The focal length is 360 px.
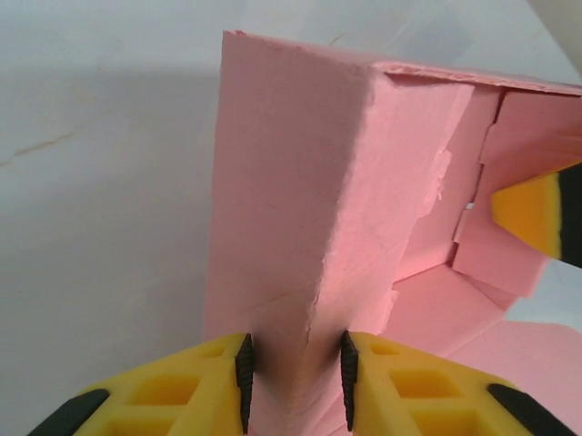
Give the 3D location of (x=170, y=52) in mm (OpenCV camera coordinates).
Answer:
(-77, -105, 225)

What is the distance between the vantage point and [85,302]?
154mm

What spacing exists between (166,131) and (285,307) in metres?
0.16

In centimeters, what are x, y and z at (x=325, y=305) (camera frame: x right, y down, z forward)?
(0.7, 1.9, 7.8)

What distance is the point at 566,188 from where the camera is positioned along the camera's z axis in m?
0.14

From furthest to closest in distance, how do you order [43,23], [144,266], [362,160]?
[43,23], [144,266], [362,160]

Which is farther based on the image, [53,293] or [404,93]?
[53,293]

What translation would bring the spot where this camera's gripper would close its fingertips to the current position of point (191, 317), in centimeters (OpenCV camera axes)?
(-4.9, 1.3, 7.6)

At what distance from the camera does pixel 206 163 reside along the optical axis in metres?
0.20

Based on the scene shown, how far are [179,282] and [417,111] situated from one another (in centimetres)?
14.0

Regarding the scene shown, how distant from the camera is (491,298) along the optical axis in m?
0.20

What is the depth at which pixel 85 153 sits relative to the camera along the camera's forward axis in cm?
17.9

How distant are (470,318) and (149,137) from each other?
19.8cm

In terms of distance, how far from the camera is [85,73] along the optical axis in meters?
0.20

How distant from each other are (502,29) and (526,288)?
0.42 m

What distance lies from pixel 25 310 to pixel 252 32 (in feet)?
0.74

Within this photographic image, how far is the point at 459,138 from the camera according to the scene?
0.16 m

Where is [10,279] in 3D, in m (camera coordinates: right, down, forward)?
(-0.116, 0.026, 0.147)

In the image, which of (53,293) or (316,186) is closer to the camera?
(316,186)

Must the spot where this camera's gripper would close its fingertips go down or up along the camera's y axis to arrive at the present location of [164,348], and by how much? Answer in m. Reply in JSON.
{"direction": "down", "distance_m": 0.024}

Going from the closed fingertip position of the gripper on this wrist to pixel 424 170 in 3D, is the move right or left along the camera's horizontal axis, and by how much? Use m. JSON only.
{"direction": "right", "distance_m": 0.031}

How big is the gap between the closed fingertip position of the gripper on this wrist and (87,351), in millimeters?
105

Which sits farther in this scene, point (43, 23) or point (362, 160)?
point (43, 23)

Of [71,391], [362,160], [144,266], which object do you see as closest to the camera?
[362,160]

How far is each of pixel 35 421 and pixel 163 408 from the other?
0.377 ft

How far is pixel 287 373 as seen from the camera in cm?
8.6

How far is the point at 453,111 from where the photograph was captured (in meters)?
0.09
